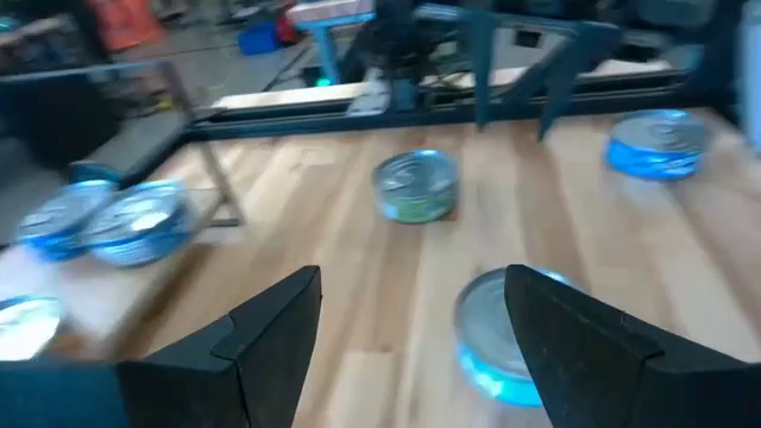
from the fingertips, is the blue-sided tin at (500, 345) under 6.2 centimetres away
no
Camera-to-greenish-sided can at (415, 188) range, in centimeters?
approximately 37.2 centimetres
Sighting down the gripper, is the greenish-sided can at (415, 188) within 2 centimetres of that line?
no
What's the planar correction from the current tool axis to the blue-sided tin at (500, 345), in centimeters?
6.0 centimetres right, 9.6 centimetres down
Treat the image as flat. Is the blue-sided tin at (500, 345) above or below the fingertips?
below
